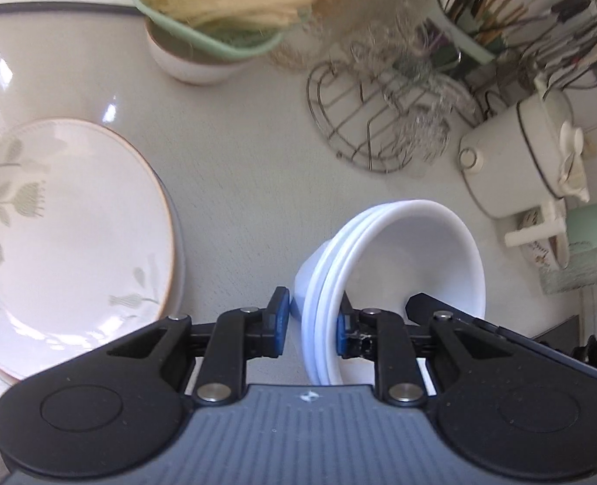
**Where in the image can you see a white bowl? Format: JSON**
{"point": [194, 71]}

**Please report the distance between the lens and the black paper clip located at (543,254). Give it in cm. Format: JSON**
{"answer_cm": null}

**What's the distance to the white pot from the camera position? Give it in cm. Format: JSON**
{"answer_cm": 37.2}

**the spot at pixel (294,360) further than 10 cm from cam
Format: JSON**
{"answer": true}

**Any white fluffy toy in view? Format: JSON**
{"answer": false}

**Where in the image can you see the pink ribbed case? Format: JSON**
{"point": null}

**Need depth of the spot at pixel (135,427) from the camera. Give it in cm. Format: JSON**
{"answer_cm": 4.8}

